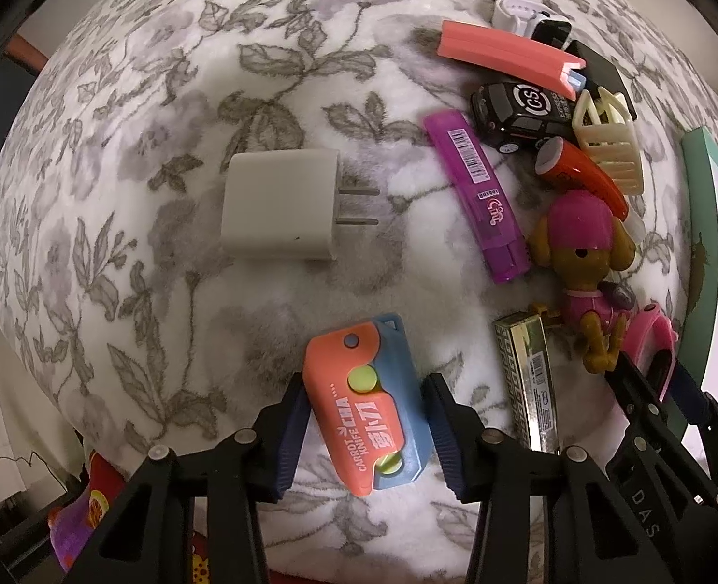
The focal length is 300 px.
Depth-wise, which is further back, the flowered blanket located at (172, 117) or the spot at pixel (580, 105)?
I think the flowered blanket located at (172, 117).
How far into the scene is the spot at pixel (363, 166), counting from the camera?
I'd say 12.1 cm.
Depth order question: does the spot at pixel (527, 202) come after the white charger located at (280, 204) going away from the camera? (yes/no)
Yes.
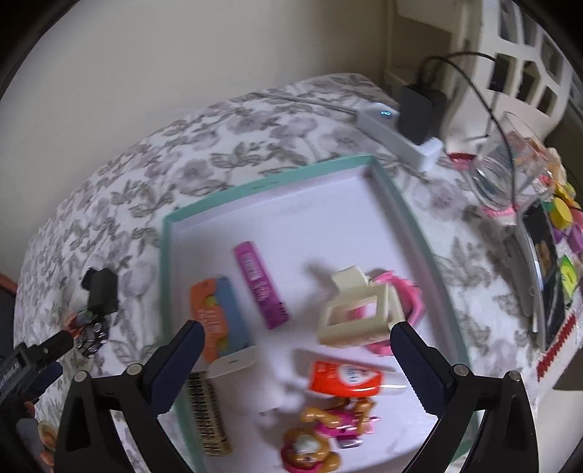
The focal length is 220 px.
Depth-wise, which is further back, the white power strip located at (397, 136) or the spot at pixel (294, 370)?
I think the white power strip located at (397, 136).
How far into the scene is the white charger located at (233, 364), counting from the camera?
I'd say 13.3 cm.
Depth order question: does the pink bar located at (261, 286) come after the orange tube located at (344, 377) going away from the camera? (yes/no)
Yes.
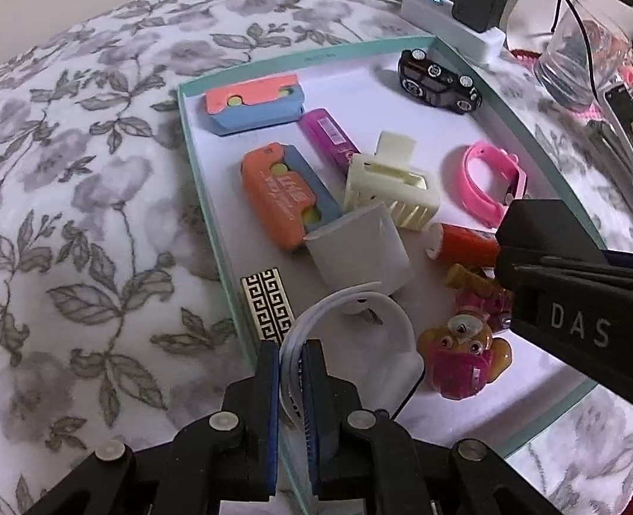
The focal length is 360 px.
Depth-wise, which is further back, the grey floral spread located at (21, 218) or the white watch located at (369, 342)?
I think the grey floral spread.
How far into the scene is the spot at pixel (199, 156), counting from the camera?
I'd say 23.4 cm.
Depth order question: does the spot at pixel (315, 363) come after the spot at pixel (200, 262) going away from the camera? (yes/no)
No.
